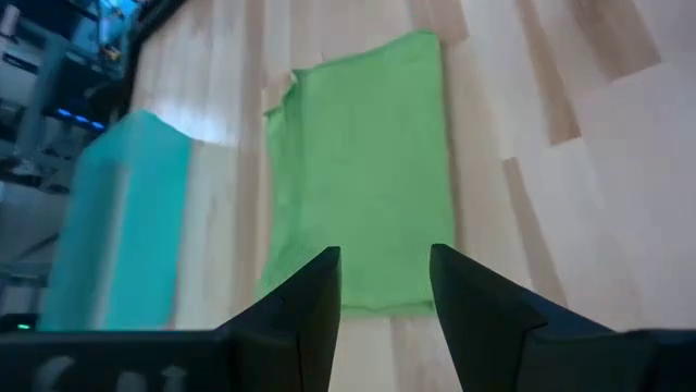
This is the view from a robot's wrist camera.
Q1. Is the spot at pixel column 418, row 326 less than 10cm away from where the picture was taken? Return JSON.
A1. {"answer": false}

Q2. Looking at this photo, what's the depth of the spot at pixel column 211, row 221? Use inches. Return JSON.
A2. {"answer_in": 15.3}

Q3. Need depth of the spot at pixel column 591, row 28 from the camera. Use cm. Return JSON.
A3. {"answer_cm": 20.8}

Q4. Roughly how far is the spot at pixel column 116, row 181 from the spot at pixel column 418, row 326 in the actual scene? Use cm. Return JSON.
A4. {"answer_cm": 51.0}

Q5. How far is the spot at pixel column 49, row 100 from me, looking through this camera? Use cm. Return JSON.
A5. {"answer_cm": 297.1}

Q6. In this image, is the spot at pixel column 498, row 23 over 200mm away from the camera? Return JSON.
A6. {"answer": true}

